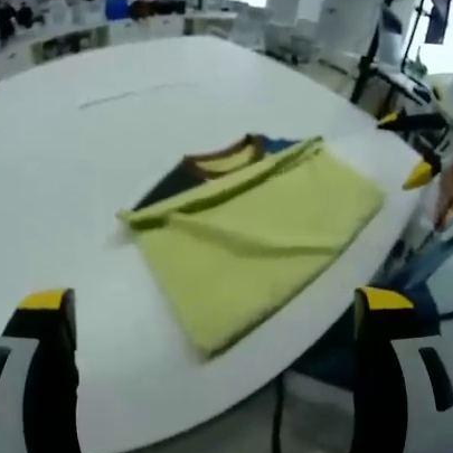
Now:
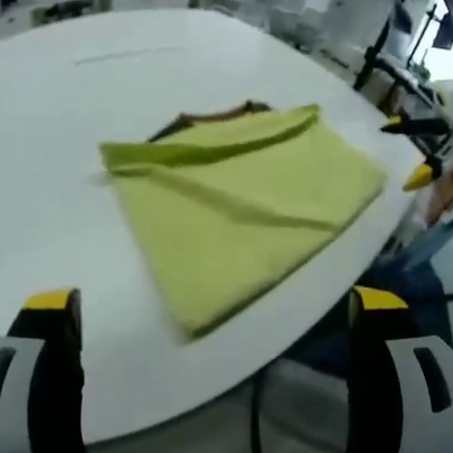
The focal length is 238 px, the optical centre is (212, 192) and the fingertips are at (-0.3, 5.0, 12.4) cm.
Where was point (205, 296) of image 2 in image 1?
[217, 322]
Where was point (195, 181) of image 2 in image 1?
[202, 224]
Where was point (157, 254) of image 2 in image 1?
[173, 292]
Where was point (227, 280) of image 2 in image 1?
[235, 308]
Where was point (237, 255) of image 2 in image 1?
[243, 286]
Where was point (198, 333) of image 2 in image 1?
[214, 354]
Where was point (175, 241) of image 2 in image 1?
[188, 279]
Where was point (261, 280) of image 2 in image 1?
[264, 306]
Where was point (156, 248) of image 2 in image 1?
[172, 287]
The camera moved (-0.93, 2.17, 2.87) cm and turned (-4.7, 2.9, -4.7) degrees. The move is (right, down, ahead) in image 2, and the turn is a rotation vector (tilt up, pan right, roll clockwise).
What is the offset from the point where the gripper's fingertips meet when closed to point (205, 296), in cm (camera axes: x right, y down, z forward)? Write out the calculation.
Same point in image 1: (217, 322)
Lens distortion: too large to triangulate
Depth by eye ≈ 16.9 cm
Right of the camera ≈ -0.5 cm
Down from the camera ≈ 7.9 cm
Offset = (right, down, depth) − fingertips = (-0.5, 7.9, 16.9) − (-0.3, 5.0, 12.4) = (-0.2, 2.9, 4.5) cm
Between the fingers? no
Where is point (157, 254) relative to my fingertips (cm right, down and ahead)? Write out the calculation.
Same point in image 1: (173, 292)
Lens distortion: too large to triangulate
Depth by eye ≈ 18.3 cm
Right of the camera ≈ -4.4 cm
Down from the camera ≈ 5.0 cm
Offset = (right, down, depth) − fingertips = (-4.4, 5.0, 18.3) − (-0.3, 5.0, 12.4) = (-4.1, 0.0, 5.9) cm
Between the fingers? no
